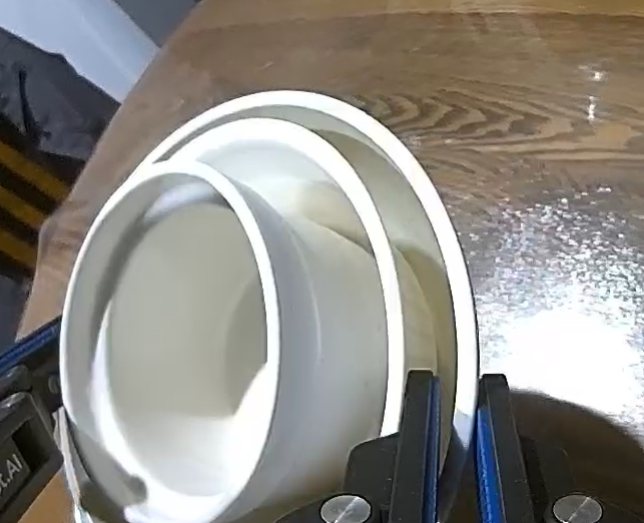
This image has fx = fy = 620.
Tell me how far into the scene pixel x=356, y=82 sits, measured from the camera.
37.9cm.
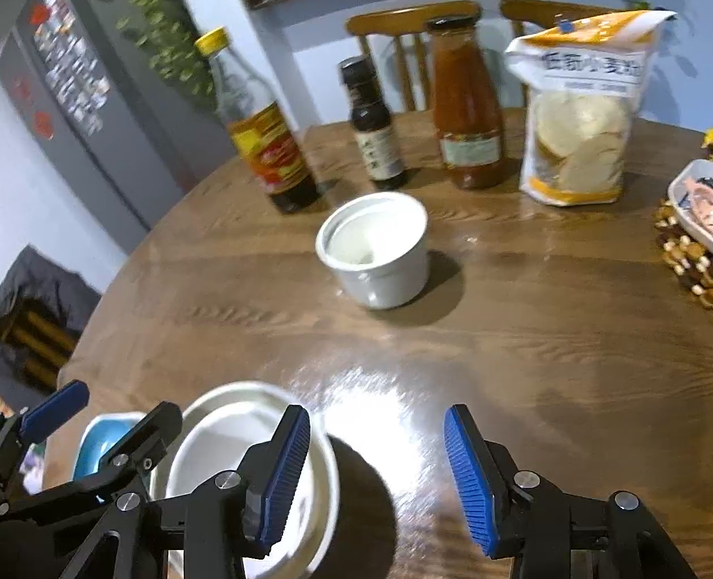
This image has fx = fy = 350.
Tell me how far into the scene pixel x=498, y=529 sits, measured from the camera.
6.0cm.
